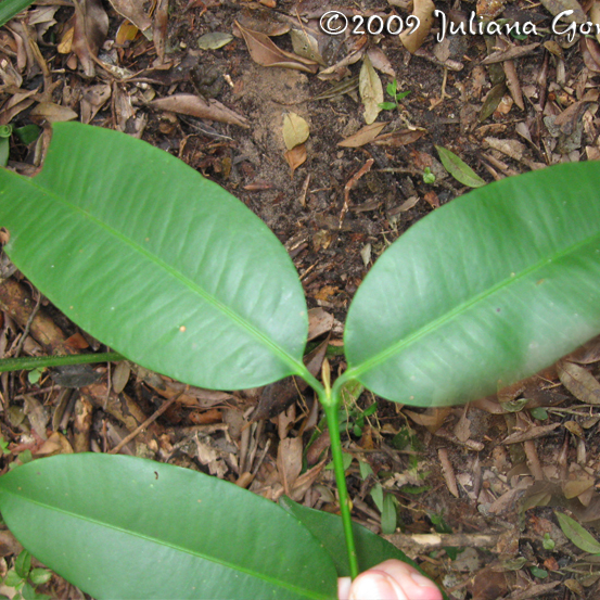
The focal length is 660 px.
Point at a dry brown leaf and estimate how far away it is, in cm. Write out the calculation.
Position in the image: (199, 109)
Endpoints: (153, 100), (245, 119)
Apparent span = sqrt((245 - 153)**2 + (119 - 100)**2) = 94 px
Actual span ~ 4.2 cm
Depth = focal length * actual span / apparent span = 660 * 4.2 / 94 = 29.5 cm
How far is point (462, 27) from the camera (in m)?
0.292
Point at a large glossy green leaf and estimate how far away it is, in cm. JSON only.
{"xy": [518, 279], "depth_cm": 20.5}
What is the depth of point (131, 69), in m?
0.300
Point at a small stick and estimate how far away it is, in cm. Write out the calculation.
Position in the image: (148, 421)
Endpoints: (109, 454), (188, 386)
Apparent span = sqrt((188 - 109)**2 + (454 - 386)**2) = 104 px
Actual span ~ 4.8 cm
Depth = focal length * actual span / apparent span = 660 * 4.8 / 104 = 30.5 cm
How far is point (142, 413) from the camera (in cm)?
30.8
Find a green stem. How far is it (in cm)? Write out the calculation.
Position in the image: (341, 475)
Endpoints: (334, 384), (354, 577)
Apparent span = sqrt((354 - 334)**2 + (577 - 384)**2) = 194 px
Actual span ~ 6.2 cm
Depth = focal length * actual span / apparent span = 660 * 6.2 / 194 = 21.1 cm
